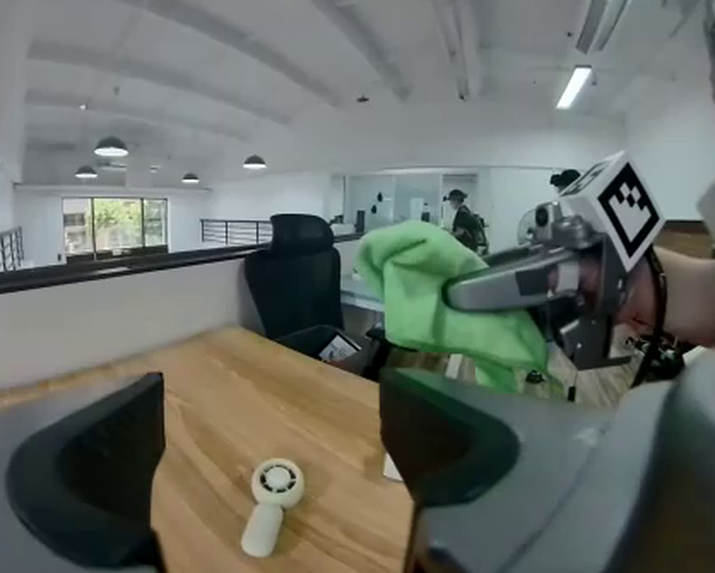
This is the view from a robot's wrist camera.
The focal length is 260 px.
- less depth (pixel [342, 296] vs pixel [291, 332]): pixel [291, 332]
- distance from pixel [346, 243] to pixel [334, 298] (m): 0.51
- pixel [342, 296] ↔ pixel [455, 67] distance (m): 4.11
- depth to pixel [455, 67] (m): 3.21
